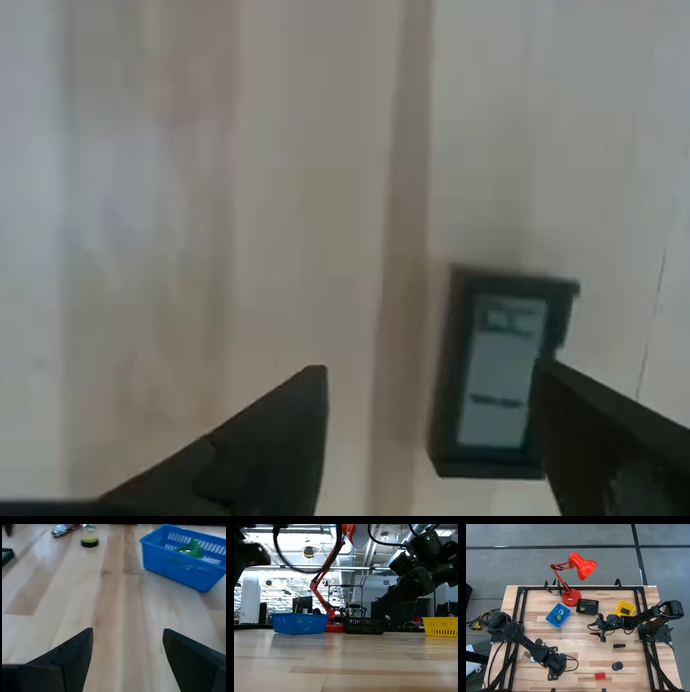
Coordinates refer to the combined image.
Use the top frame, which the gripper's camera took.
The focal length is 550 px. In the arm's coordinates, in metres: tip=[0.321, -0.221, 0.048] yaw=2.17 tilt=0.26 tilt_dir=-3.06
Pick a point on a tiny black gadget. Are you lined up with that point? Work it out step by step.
Tiny black gadget: at (502, 394)
Spot straight below the gripper: (395, 328)
Offset right in the picture ≈ 0.029 m
Offset up in the picture ≈ -0.019 m
Picture right, in the arm's axes = (cos(yaw), sin(yaw)) = (cos(2.17), sin(2.17)) = (-0.564, 0.826)
Picture up, in the arm's axes = (-sin(yaw), cos(yaw)) = (-0.826, -0.564)
Move = offset right × picture right + offset up × picture up = 0.029 × (-0.564, 0.826) + (-0.019) × (-0.826, -0.564) = (-0.001, 0.035) m
New position = tip + move = (0.321, -0.221) + (-0.001, 0.035) = (0.320, -0.186) m
Length of the move = √((-0.001)² + 0.035²) = 0.035 m
Lined up (within 0.02 m)? 0.035 ≥ 0.02, so no
